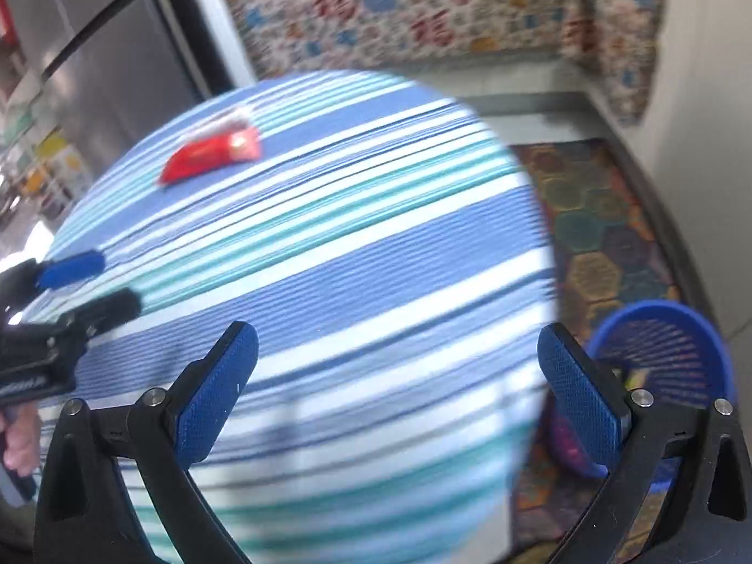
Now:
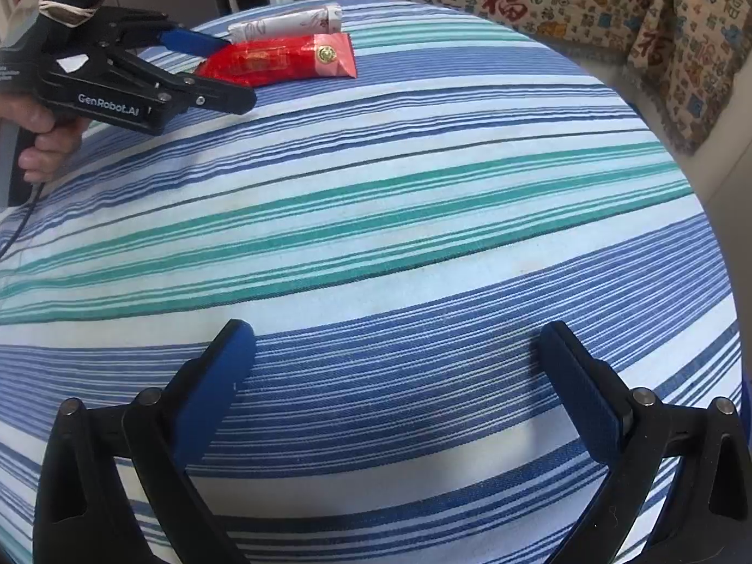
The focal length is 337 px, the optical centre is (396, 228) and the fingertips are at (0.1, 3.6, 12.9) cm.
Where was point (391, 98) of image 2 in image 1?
[277, 167]
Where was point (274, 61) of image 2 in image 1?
[209, 157]
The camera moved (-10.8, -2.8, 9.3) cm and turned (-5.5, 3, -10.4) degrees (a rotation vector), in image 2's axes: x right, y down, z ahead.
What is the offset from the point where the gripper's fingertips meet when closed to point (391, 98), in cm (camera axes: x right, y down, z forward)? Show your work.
Match in image 1: (277, 167)
Lens distortion: too large to triangulate
Depth ≈ 19.1 cm
Right of the camera ≈ -0.3 cm
Down from the camera ≈ -7.8 cm
From the fingertips = (right, down, depth) - fingertips = (-0.3, -7.8, 19.1) - (0.1, 3.6, 12.9) = (-0.4, -11.4, 6.2) cm
Between the fingers? no
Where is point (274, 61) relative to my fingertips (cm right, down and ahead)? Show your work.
Match in image 1: (209, 157)
Lens distortion: too large to triangulate
Depth ≈ 18.9 cm
Right of the camera ≈ -7.9 cm
Down from the camera ≈ -10.8 cm
From the fingertips = (right, down, depth) - fingertips = (-7.9, -10.8, 18.9) - (0.1, 3.6, 12.9) = (-8.0, -14.4, 6.0) cm
Between the fingers? no
